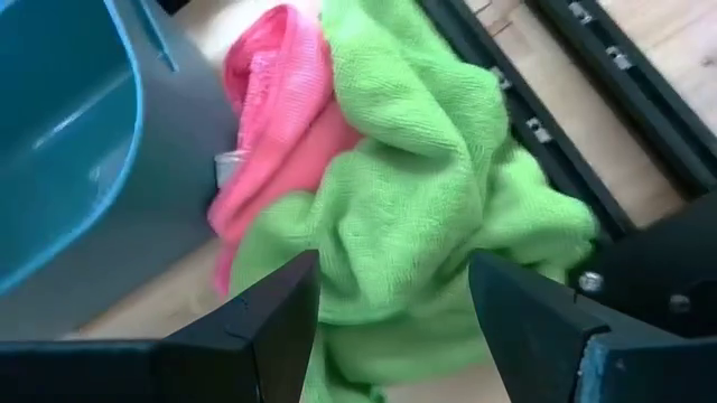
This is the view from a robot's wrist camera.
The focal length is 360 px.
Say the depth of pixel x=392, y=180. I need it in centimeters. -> 18.3 cm.
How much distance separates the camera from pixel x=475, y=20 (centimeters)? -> 20.9 cm.
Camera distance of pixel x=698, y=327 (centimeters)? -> 16.0 cm.
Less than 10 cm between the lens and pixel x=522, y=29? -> No.
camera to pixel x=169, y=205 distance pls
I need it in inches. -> 6.5 in.
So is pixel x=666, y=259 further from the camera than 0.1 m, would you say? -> Yes.
